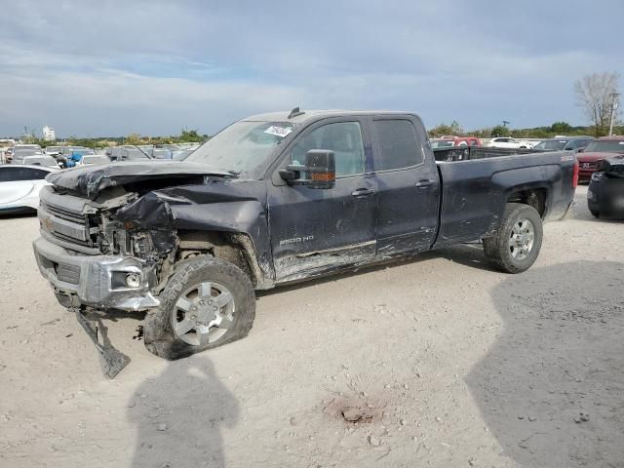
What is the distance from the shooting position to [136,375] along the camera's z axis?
12.6 ft

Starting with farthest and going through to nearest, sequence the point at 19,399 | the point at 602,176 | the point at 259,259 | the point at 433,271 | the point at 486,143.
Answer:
the point at 486,143
the point at 602,176
the point at 433,271
the point at 259,259
the point at 19,399

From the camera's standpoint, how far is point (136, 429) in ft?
10.5

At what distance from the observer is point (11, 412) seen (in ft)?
11.1

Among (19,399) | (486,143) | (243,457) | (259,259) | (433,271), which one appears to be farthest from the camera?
(486,143)

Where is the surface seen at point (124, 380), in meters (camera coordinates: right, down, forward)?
(-1.36, 1.06, 3.78)

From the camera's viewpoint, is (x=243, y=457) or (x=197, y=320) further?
(x=197, y=320)

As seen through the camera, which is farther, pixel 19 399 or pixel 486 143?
pixel 486 143

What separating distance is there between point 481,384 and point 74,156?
2370 centimetres

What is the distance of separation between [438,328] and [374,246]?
3.19 ft

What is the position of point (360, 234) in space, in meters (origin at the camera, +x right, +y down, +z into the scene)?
(0.46, 0.00, 4.93)

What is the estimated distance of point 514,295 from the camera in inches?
219

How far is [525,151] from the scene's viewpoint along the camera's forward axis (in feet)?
22.5

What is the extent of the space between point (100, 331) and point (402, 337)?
261 centimetres

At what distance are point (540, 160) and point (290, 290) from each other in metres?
3.43

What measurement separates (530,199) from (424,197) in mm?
2060

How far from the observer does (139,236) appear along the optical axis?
3.84 metres

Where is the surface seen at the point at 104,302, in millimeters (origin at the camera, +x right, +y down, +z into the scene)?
(-1486, 493, 3736)

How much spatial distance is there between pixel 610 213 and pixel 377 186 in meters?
6.96

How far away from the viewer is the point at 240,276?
4223 millimetres

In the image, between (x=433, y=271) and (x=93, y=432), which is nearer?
(x=93, y=432)

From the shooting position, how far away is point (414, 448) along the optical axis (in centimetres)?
300

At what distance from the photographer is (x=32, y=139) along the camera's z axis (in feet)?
173
